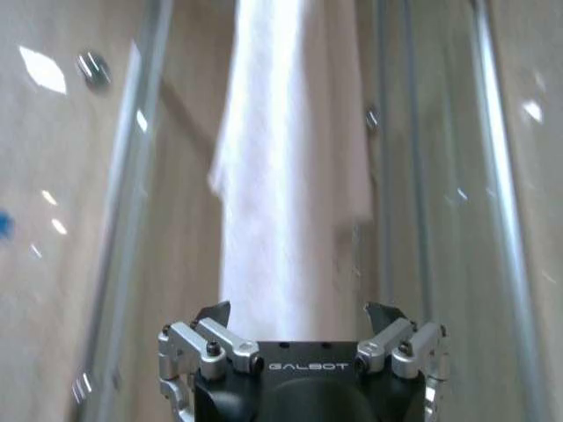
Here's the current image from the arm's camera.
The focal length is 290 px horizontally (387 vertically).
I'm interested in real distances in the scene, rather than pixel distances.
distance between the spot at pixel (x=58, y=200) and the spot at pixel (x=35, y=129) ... 6.1 inches
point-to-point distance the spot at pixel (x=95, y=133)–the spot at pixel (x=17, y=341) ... 16.3 inches
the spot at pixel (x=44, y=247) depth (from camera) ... 27.9 inches
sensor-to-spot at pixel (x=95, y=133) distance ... 30.5 inches
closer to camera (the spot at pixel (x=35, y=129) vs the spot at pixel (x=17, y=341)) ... the spot at pixel (x=17, y=341)
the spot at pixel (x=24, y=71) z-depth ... 29.4 inches
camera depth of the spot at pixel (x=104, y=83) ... 30.7 inches
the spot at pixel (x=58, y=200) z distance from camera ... 29.2 inches
